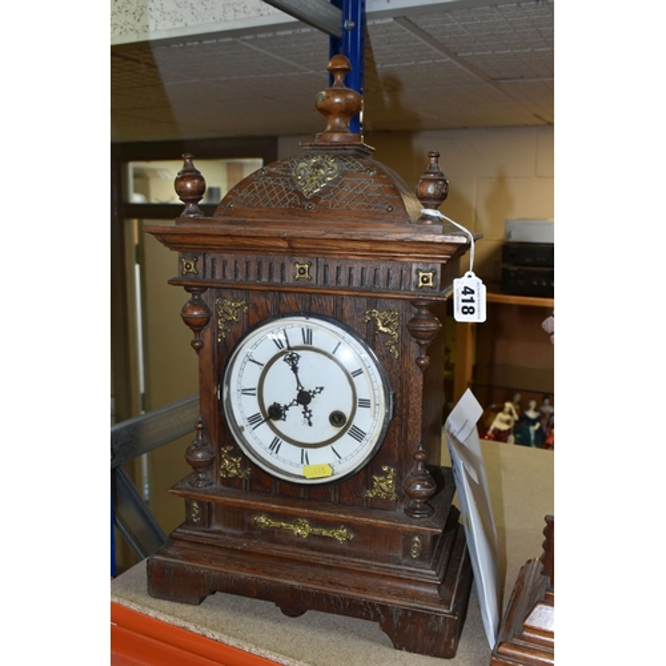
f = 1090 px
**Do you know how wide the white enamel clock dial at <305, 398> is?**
165 millimetres

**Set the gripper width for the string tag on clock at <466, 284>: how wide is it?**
27 millimetres

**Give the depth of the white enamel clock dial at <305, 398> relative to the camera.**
1031 millimetres

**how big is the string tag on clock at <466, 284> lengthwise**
107 millimetres

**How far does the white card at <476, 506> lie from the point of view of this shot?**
998 millimetres

